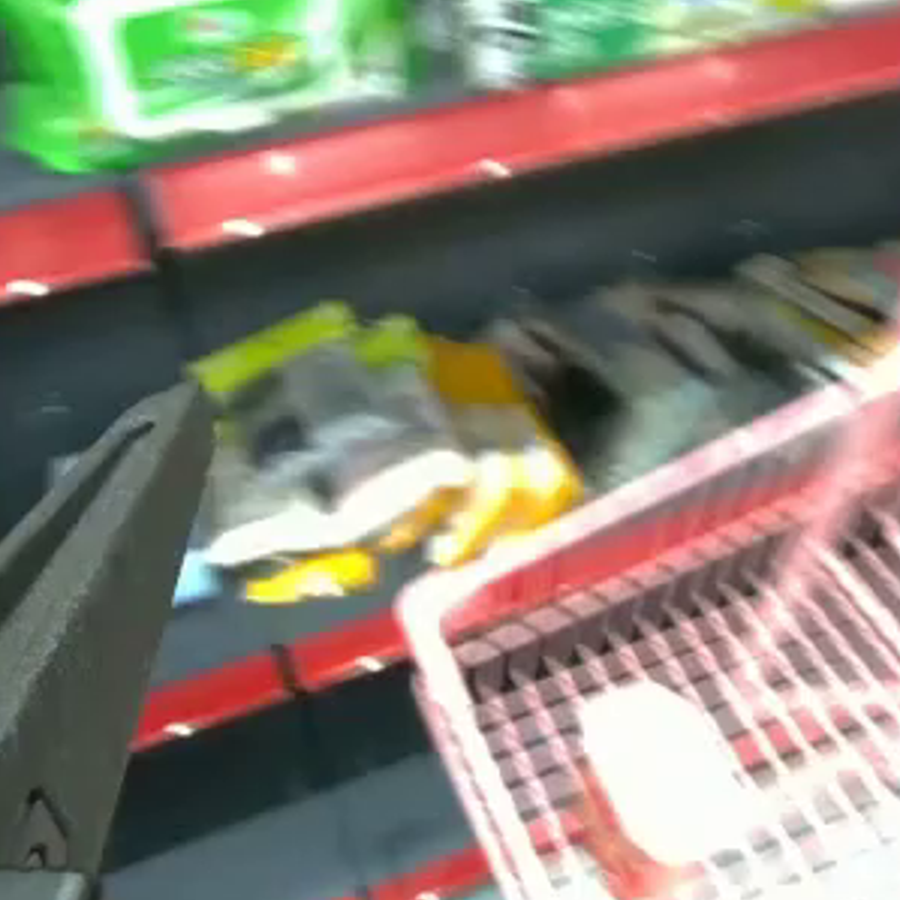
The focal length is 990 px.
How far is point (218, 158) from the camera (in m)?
0.50
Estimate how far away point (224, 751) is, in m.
1.10
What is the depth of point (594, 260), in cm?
104.9
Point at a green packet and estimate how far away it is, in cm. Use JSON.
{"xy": [194, 19], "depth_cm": 46.0}
